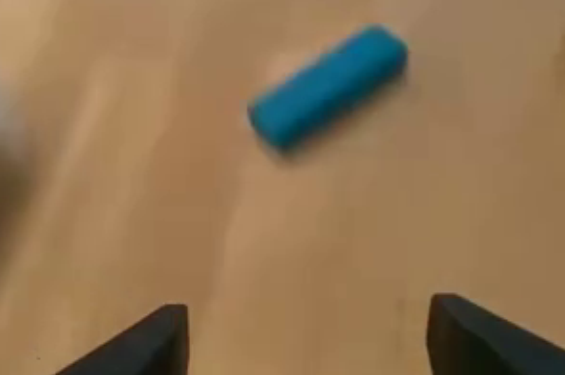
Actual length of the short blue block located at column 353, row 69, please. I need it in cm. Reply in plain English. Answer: I'd put the short blue block located at column 353, row 69 at 7.9 centimeters.
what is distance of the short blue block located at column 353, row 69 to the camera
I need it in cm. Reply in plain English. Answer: Close to 28.0 centimeters.
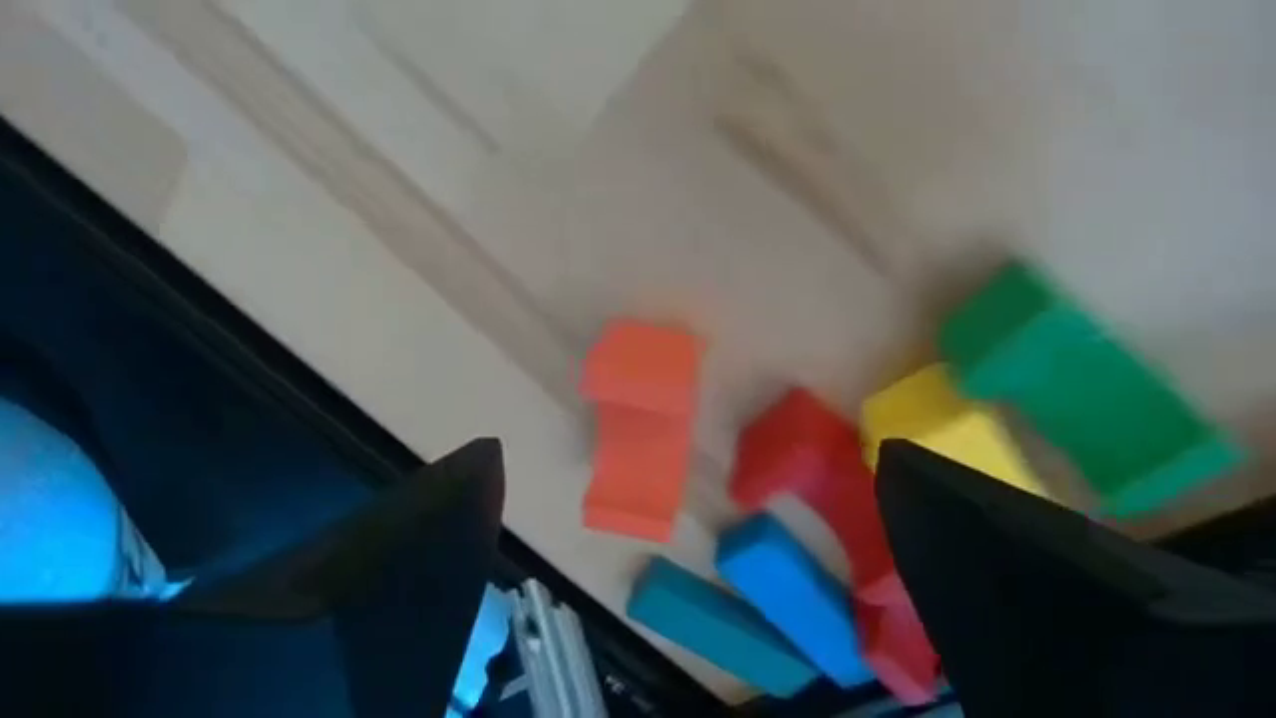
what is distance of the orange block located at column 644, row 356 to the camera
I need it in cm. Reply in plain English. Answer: Close to 18.5 centimeters.
